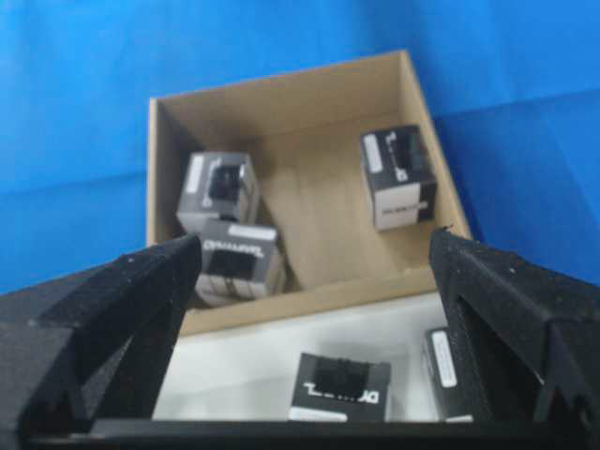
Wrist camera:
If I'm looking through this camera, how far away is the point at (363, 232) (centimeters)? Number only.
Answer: 49.7
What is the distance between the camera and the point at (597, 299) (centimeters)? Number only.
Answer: 10.0
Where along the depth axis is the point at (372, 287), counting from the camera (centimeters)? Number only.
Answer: 40.2
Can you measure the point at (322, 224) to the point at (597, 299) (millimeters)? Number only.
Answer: 406
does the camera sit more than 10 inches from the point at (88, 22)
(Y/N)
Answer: Y
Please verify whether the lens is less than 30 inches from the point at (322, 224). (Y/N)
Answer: Y
